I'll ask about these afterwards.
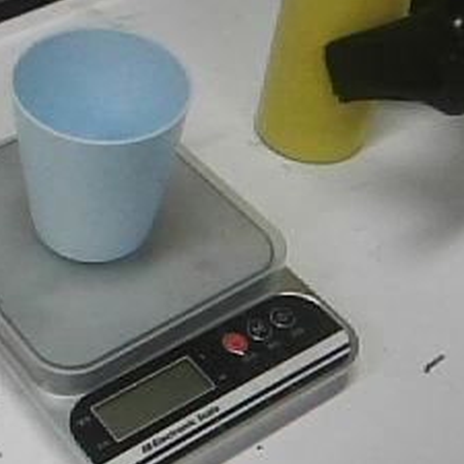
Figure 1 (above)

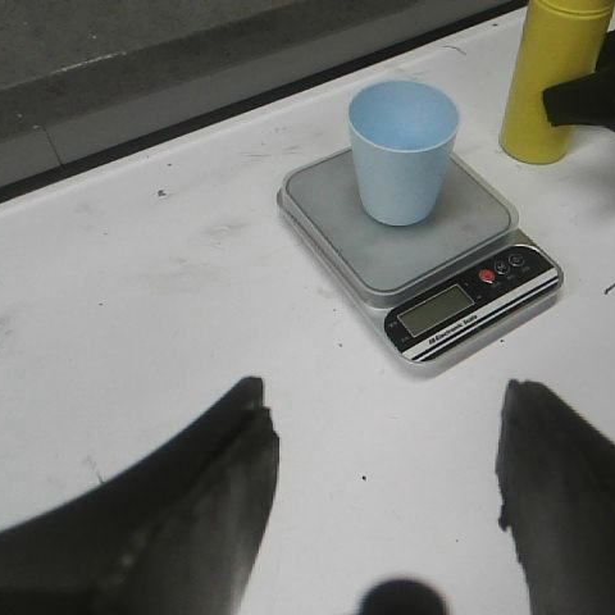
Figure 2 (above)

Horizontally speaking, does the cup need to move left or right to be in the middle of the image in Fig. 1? right
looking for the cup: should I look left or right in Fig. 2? right
